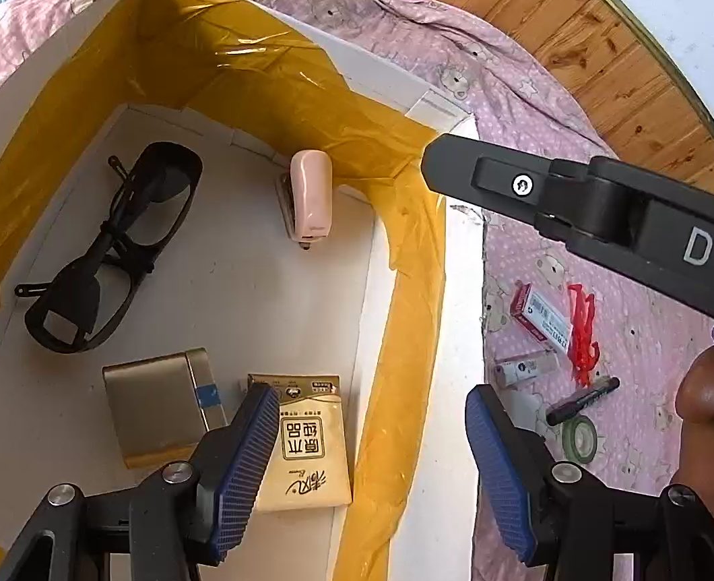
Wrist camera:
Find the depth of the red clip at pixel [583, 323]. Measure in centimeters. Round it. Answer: 39 cm
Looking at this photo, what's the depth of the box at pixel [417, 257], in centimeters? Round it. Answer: 23 cm
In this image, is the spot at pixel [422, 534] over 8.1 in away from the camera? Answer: No
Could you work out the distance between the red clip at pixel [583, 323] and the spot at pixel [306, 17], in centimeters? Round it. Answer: 45 cm
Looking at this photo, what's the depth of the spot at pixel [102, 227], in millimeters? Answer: 196 mm
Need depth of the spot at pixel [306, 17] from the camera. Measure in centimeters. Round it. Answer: 38 cm
